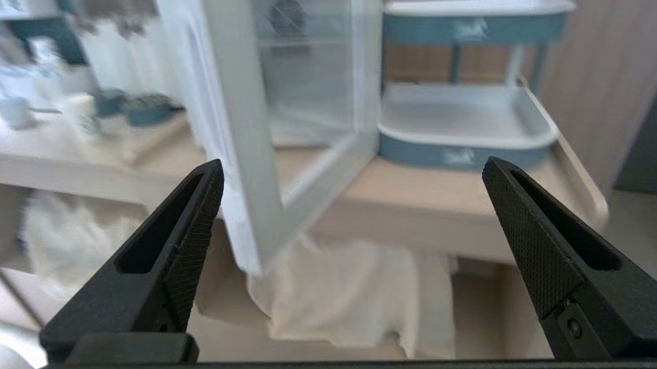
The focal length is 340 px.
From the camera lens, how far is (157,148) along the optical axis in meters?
0.754

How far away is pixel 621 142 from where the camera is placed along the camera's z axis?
1.091m

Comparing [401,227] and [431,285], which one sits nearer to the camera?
[401,227]

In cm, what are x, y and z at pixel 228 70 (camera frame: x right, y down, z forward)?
(-8.6, -10.0, 29.9)

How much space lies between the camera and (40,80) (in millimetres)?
1002

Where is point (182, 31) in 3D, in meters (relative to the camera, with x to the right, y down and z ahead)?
(-0.119, -0.126, 0.281)

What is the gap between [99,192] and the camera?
78.4 centimetres

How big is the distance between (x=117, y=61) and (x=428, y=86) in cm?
88.0

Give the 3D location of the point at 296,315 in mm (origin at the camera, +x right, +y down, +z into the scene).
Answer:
(-84, 342, 901)

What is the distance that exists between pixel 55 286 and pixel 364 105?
117.9 cm

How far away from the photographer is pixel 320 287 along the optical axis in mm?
868

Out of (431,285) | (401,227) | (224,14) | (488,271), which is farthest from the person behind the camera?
(488,271)

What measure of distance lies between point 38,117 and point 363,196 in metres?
1.026

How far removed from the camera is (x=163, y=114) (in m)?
0.914

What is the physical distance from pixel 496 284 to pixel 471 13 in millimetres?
739

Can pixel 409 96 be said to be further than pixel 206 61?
Yes

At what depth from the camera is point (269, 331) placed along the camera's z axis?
3.012ft

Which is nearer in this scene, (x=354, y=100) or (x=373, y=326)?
(x=354, y=100)

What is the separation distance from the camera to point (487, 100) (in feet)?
2.834

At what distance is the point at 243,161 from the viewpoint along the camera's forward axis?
340 millimetres

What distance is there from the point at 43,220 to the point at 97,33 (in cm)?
65.8

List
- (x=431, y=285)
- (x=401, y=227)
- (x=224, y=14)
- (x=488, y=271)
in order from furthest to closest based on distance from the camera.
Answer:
1. (x=488, y=271)
2. (x=431, y=285)
3. (x=401, y=227)
4. (x=224, y=14)

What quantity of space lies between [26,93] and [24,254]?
1.937 ft
